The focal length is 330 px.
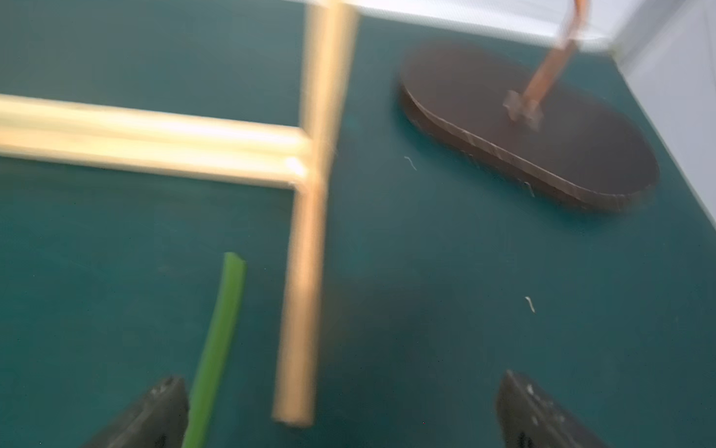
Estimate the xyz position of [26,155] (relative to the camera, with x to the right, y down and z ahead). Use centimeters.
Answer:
(-22.5, -4.3, 20.6)

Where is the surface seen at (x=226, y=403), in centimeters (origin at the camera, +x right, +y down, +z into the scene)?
(-6.6, 8.3, 16.4)

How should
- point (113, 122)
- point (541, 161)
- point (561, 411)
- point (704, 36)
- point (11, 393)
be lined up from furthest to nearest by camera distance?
point (704, 36)
point (541, 161)
point (113, 122)
point (11, 393)
point (561, 411)

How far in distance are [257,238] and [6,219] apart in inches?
5.94

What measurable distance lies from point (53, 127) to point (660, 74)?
0.574m

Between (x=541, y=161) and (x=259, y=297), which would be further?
(x=541, y=161)

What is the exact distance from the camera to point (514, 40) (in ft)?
1.302

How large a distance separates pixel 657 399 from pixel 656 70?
34.8 centimetres

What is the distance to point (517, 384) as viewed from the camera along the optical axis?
0.096 m

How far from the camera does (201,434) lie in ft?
0.511

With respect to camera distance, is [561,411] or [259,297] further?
[259,297]

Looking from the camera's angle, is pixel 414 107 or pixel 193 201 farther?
pixel 414 107

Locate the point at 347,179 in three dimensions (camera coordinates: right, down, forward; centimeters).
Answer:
(-0.8, -3.2, 24.8)

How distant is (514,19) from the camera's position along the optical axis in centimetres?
38.7

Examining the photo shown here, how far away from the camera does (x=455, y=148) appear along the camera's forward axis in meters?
0.279

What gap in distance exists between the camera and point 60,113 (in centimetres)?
19.9

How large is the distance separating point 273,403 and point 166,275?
0.302ft

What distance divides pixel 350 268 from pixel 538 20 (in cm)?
36.8

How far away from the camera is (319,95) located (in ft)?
0.541

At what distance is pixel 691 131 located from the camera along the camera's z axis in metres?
0.352

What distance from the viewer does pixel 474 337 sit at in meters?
0.206

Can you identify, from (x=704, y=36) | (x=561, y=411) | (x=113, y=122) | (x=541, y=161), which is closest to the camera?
(x=561, y=411)

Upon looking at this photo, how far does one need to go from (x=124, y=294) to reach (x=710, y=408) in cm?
34.6
